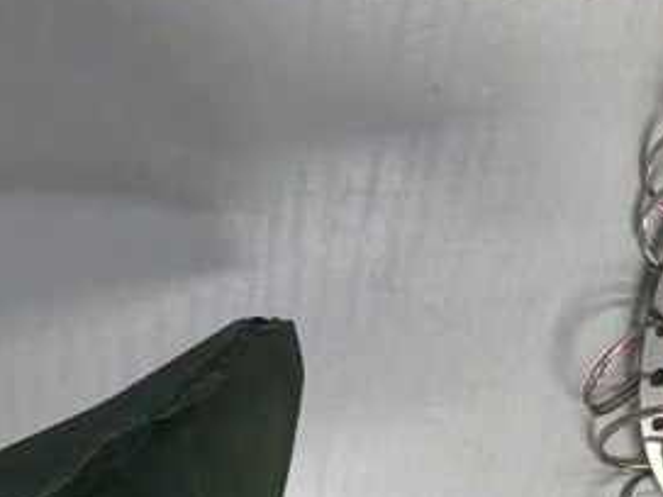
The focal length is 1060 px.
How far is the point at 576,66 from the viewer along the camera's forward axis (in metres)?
0.174

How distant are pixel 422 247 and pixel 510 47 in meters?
0.037

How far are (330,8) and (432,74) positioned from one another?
0.065 ft

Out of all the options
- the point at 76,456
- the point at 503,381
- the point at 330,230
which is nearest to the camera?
the point at 76,456

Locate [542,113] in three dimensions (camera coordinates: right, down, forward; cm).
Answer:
(3.6, -2.3, 17.5)

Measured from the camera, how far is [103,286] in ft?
0.548

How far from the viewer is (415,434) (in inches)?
7.68

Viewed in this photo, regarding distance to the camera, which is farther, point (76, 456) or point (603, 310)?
point (603, 310)

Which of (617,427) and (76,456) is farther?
(617,427)

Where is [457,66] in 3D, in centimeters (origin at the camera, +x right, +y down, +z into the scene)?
(2.0, -2.9, 16.8)

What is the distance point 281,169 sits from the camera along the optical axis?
6.57 inches

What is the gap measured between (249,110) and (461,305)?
0.172ft

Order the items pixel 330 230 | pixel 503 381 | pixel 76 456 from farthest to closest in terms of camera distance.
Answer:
pixel 503 381
pixel 330 230
pixel 76 456

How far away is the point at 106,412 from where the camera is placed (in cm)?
11.1

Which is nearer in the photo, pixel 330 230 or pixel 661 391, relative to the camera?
pixel 330 230

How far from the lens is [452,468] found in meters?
0.201

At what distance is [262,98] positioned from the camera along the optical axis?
16.2 centimetres

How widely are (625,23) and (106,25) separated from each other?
0.082 metres

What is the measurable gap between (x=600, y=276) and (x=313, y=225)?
5.7cm

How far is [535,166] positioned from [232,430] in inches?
3.14

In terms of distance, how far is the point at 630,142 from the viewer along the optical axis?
183mm

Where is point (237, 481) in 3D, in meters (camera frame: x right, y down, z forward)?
(-0.010, 0.026, 0.125)

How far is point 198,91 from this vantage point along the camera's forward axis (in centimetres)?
15.9
